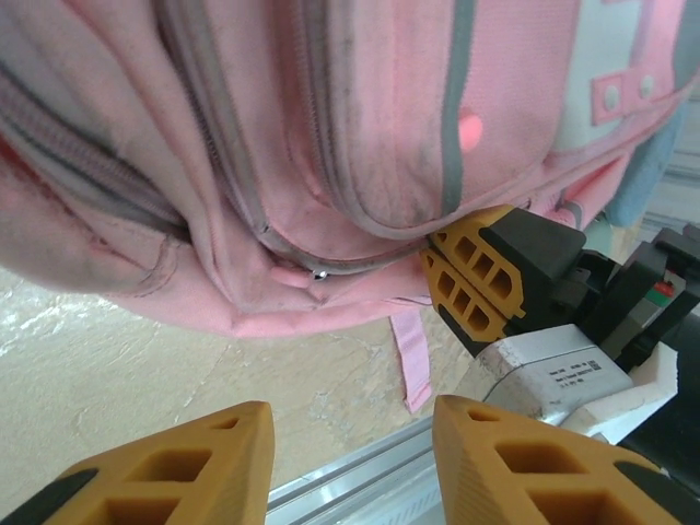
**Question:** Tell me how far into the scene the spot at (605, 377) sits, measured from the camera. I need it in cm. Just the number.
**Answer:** 10.7

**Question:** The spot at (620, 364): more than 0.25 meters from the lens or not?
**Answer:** Nope.

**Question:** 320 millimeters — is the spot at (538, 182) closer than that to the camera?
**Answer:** Yep.

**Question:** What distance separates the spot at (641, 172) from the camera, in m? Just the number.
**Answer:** 0.434

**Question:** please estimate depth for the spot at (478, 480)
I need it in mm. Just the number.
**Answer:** 64

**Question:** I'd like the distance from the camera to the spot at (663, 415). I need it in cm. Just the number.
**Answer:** 13.7

